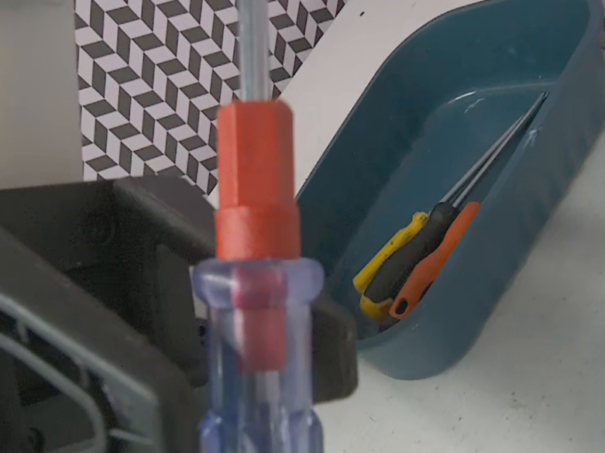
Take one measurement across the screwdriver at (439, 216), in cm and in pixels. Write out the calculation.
Actual span ≈ 15.3 cm
Edge pixels: (366, 311), (511, 125)
Apparent span = sqrt((511 - 366)^2 + (311 - 125)^2) = 236 px
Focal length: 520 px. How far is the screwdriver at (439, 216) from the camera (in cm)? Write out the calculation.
Depth = focal length * actual span / apparent span = 520 * 15.3 / 236 = 33.7 cm
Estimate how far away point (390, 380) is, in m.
0.313
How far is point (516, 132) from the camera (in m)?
0.336
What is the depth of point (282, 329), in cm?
7.1
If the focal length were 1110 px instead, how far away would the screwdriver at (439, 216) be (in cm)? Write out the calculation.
Depth = focal length * actual span / apparent span = 1110 * 15.3 / 236 = 72.0 cm
